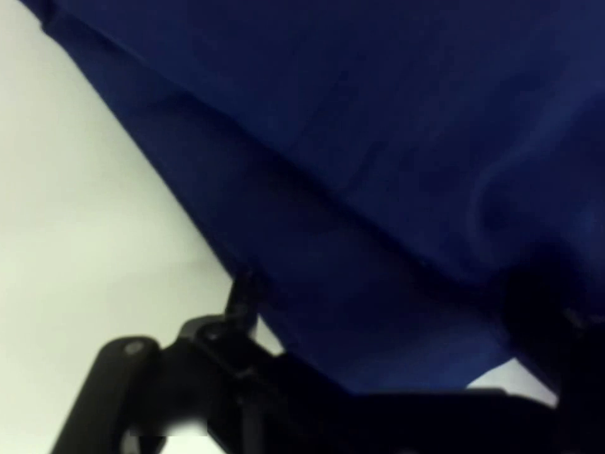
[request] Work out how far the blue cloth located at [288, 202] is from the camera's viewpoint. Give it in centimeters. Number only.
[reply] 15.8
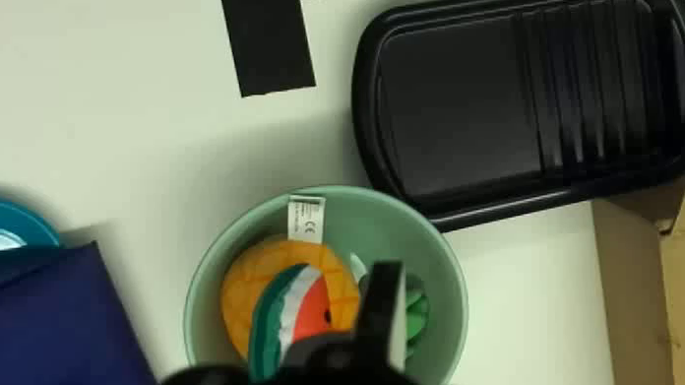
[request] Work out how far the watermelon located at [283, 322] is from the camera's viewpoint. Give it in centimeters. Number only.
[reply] 39.5
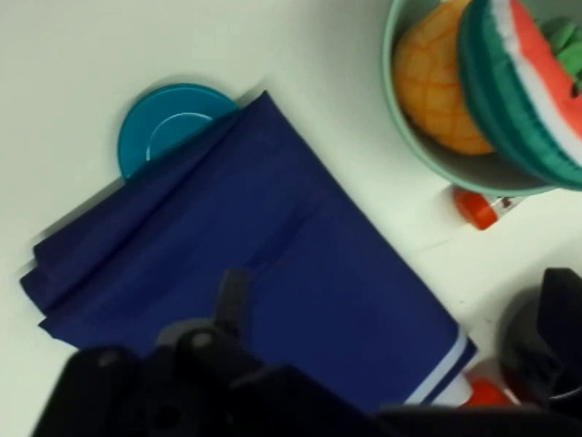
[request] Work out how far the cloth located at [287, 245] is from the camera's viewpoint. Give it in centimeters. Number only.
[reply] 39.4
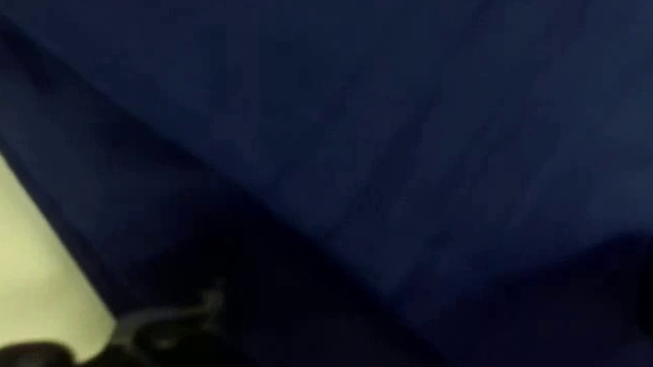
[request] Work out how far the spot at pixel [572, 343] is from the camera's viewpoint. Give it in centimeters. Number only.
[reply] 16.0
